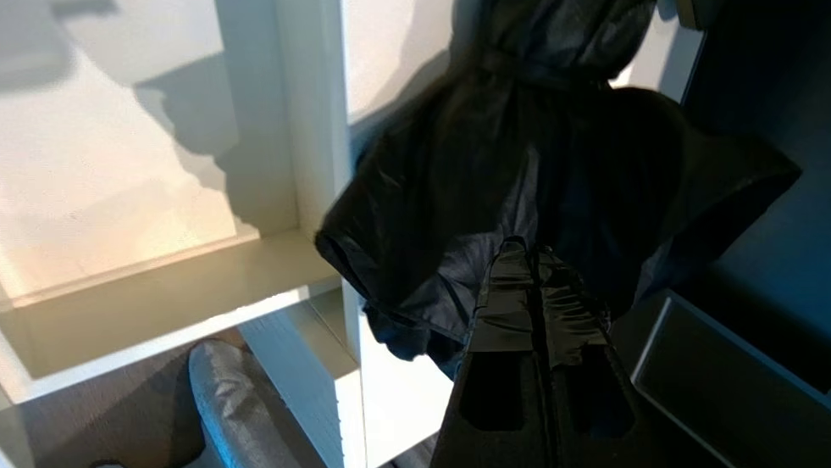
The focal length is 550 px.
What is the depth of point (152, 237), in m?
0.334
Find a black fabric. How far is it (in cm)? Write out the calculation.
Pixel: (548, 158)
Edge pixels: (444, 80), (630, 306)
Size in the image = sqrt((630 - 444)^2 + (306 - 80)^2) = 293 px
True size: about 13.8 cm
Depth = focal length * true size / size in the image = 550 * 13.8 / 293 = 25.9 cm
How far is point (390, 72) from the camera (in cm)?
24.3
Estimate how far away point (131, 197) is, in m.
0.313
